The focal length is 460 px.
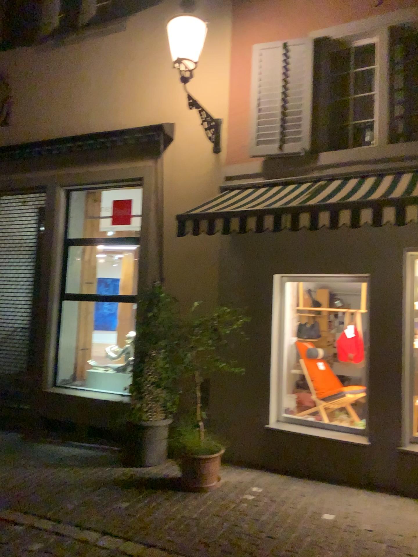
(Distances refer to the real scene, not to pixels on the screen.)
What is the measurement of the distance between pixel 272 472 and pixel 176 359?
170cm

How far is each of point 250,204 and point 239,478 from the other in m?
2.81

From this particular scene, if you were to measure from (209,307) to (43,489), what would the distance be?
238 centimetres

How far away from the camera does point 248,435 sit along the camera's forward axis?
4969 mm

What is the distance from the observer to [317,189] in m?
4.50

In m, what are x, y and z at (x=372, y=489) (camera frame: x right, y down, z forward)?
(1.64, 2.17, 4.61)

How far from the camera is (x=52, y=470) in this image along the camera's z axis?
4.91m

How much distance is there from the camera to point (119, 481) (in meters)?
4.64

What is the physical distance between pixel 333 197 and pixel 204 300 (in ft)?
5.26

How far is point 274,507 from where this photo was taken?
4145mm

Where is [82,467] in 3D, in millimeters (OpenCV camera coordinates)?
(-1341, 2090, 4949)

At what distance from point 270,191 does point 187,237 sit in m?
0.96

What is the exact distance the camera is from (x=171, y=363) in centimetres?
450

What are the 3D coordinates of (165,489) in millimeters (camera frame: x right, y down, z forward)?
(-414, 2105, 4484)

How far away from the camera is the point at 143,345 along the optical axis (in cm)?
478

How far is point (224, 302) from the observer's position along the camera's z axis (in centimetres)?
469

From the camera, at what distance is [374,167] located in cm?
489

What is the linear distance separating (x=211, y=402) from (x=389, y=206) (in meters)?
2.71
